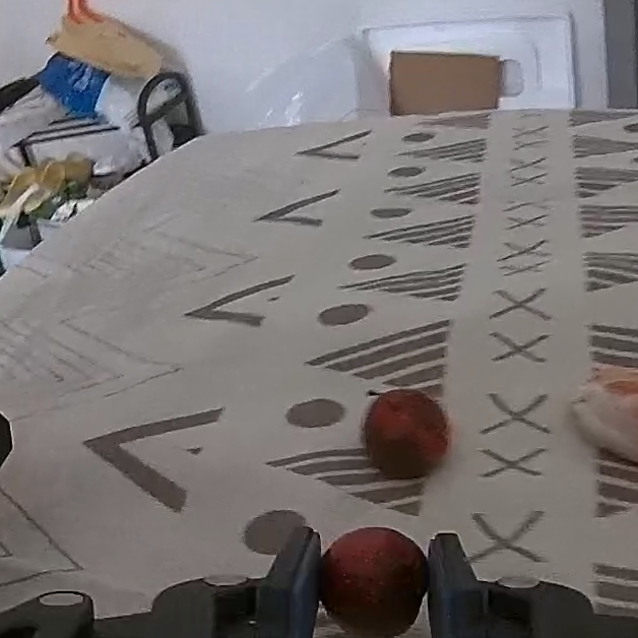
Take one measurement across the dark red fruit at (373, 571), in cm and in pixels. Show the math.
Real size ≈ 1.9 cm
Endpoints: (373, 527), (373, 637)
Size in pixels = 637 − 527 = 110 px
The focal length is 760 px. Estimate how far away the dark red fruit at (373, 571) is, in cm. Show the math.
Distance from the camera = focal length × real size ÷ size in pixels = 760 × 1.9 ÷ 110 = 13.1 cm
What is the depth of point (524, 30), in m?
1.475
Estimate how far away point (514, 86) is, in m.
1.550
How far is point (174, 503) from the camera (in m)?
0.217
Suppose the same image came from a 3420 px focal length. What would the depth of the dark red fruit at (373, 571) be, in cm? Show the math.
Distance from the camera = focal length × real size ÷ size in pixels = 3420 × 1.9 ÷ 110 = 59.1 cm
